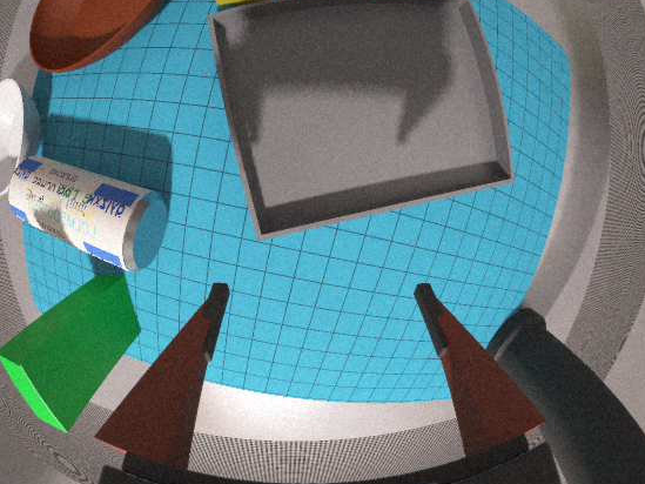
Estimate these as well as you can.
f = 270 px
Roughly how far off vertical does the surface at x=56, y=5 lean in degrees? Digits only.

32

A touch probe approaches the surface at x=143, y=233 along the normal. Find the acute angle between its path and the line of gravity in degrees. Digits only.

90

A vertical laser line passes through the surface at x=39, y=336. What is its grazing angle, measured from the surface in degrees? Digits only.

0

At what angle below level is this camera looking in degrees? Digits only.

72

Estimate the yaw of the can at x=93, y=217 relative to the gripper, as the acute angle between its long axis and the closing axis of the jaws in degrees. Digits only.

17

